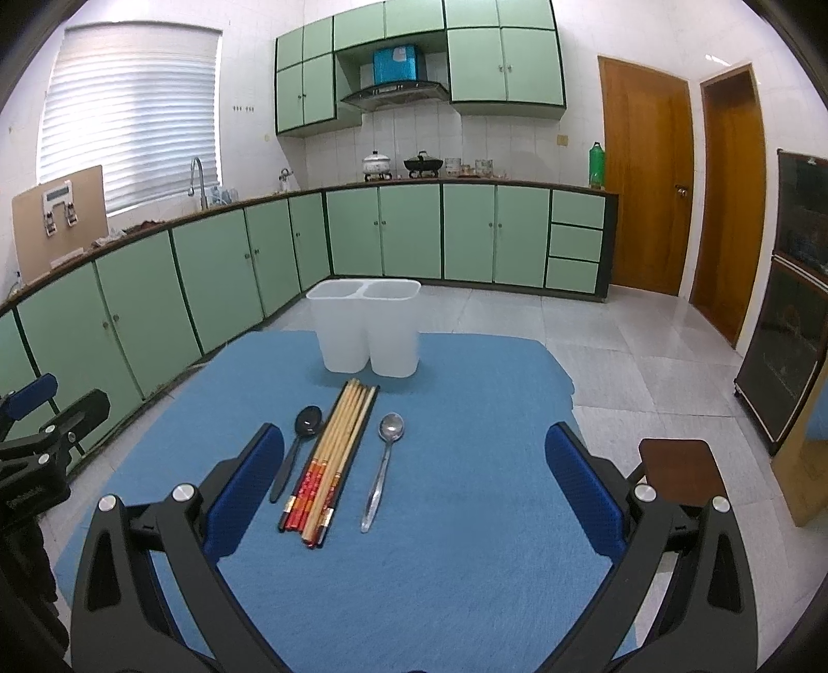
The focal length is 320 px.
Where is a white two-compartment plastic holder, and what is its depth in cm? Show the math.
Location: (368, 332)
Endpoints: (313, 325), (418, 329)
Apparent size = √((418 - 313)² + (329 - 325)²) = 105 px
Physical size ≈ 14.5 cm
Depth = focal length × physical size / apparent size = 320 × 14.5 / 105 = 44.2 cm
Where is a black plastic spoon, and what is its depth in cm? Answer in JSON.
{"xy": [308, 421], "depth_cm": 34.6}
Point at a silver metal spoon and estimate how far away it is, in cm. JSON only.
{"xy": [383, 469], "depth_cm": 30.3}
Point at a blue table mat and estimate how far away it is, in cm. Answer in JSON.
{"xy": [456, 544], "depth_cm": 22.7}
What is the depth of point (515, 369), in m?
0.45
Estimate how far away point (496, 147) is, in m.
2.10
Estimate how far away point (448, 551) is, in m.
0.22
